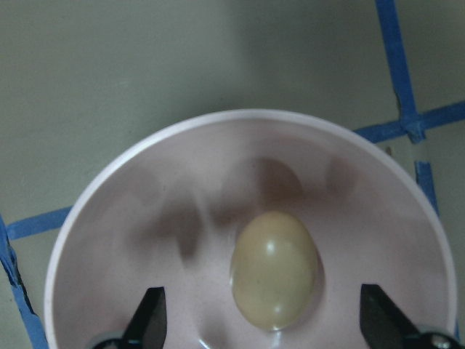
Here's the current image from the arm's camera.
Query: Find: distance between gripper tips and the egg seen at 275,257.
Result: 22 millimeters
